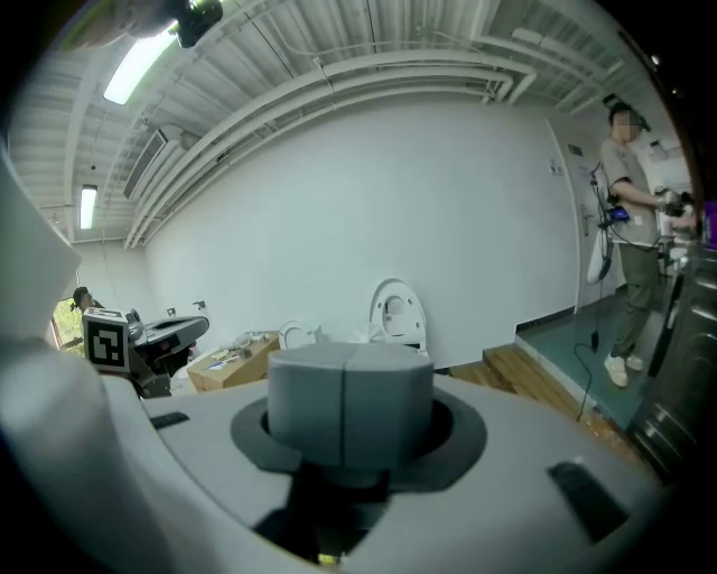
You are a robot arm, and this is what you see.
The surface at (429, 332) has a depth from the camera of 1415 mm.
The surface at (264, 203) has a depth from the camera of 1446 mm.
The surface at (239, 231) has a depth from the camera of 1558 mm.
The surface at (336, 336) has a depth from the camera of 1574 mm.
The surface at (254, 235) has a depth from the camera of 1530 mm.
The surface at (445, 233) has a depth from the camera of 1233 mm.
